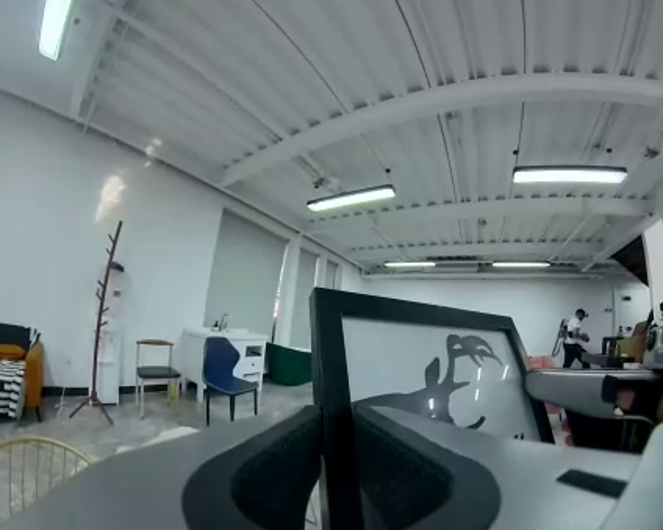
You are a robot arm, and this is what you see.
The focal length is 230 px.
Q1. Tell me how far into the scene the spot at pixel x=152, y=421 sits, measured from the camera.
A1. 1.47 m

Q2. Which one is farther, camera-wise: the spot at pixel x=487, y=302 or the spot at pixel x=211, y=308?
A2. the spot at pixel x=487, y=302

Q3. Between the spot at pixel x=154, y=291 and the spot at pixel x=469, y=299, which is at greater depth?
A3. the spot at pixel x=469, y=299

Q4. Along the viewing direction, how far away is the spot at pixel x=185, y=258?
A4. 2.62 m

Q5. Along the viewing direction, how far away is the spot at pixel x=208, y=121?
A5. 2.05 m

